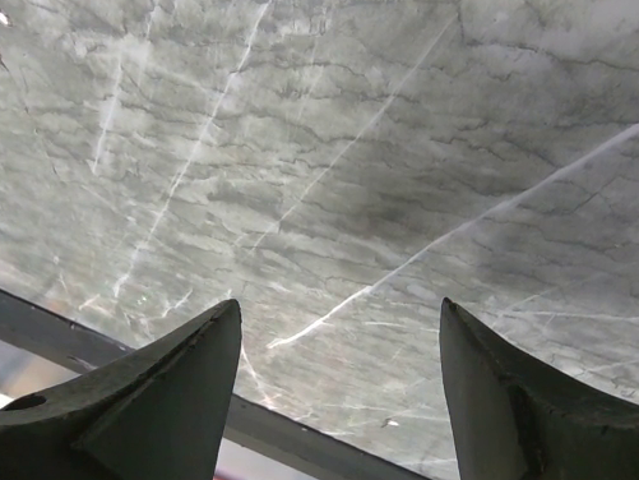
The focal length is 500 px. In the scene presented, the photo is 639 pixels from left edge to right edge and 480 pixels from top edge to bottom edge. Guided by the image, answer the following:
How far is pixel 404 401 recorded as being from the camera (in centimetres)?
24.6

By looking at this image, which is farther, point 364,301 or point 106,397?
point 364,301

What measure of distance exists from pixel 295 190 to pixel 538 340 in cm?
9.6

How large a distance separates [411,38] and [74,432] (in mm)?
92

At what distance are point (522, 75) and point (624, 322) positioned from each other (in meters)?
0.086

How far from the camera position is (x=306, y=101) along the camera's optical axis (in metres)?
0.129

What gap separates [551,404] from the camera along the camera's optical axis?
0.230 ft

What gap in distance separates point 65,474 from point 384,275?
4.84 inches

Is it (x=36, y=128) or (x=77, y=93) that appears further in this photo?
(x=36, y=128)

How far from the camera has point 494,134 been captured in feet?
0.371

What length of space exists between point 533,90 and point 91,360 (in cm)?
41.1

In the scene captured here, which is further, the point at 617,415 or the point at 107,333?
the point at 107,333

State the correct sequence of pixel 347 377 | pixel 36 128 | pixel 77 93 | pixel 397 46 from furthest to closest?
1. pixel 347 377
2. pixel 36 128
3. pixel 77 93
4. pixel 397 46

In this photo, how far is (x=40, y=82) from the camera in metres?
0.168

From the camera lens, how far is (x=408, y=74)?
11.1 cm

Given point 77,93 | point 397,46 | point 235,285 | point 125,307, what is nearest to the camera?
point 397,46

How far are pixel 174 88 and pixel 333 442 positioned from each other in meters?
0.277

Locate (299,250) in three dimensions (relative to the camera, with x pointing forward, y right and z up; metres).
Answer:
(0.182, -0.007, -0.004)

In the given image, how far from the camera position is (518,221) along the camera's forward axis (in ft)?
0.424

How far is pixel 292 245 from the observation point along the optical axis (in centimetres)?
18.1

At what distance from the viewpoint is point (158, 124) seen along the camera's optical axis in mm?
160

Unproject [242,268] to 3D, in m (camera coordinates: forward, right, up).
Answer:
(0.208, -0.031, -0.012)

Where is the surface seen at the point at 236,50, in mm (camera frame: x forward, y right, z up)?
(126, -20, 47)
